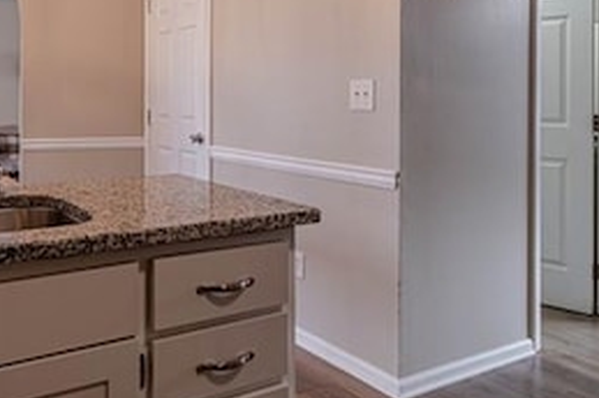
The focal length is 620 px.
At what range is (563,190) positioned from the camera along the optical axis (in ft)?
12.7

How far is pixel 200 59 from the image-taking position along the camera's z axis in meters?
3.79

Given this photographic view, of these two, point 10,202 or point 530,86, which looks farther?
point 530,86

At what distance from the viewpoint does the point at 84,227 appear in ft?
4.11

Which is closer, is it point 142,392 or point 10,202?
point 142,392

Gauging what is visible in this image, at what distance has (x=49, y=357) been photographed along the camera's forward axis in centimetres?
119

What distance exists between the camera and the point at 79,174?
4361 millimetres

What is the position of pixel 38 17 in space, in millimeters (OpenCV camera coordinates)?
(-1842, -1276, 4008)

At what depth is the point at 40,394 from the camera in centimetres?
119

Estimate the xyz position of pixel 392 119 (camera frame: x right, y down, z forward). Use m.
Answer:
(0.35, -0.34, 2.64)

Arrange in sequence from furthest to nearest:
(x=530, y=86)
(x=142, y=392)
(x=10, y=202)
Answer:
(x=530, y=86) → (x=10, y=202) → (x=142, y=392)

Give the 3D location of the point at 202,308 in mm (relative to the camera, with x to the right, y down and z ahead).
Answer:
(-223, 232, 1392)

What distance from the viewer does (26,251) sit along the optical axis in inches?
43.6

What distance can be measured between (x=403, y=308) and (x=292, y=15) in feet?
4.75

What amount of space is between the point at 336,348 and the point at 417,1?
1.59 m

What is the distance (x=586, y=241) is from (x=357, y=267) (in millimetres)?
1598

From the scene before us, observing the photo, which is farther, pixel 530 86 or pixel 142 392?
pixel 530 86

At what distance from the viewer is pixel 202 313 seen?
139 centimetres

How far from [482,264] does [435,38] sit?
103cm

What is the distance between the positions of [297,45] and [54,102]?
2.07 meters

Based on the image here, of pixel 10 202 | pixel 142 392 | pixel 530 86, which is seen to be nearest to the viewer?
pixel 142 392

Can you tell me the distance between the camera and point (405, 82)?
261cm

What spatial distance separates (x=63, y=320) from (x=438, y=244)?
75.9 inches
